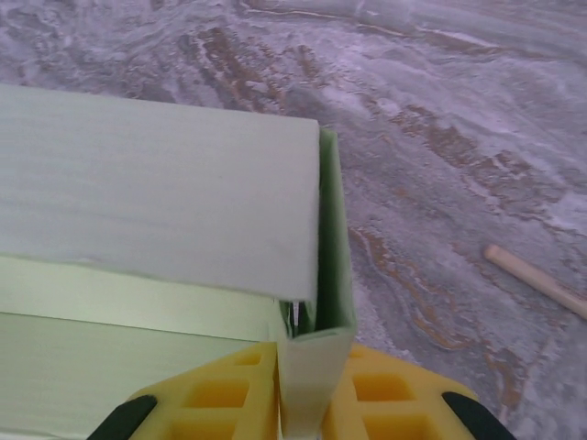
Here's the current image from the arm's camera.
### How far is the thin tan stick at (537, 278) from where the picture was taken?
21.1cm

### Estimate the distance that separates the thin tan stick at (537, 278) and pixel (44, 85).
34.3cm

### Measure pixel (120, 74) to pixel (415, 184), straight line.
21.7cm

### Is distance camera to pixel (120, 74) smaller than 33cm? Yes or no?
yes

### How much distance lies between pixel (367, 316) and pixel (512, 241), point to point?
10.6cm

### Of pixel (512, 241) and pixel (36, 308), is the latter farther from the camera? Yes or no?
no

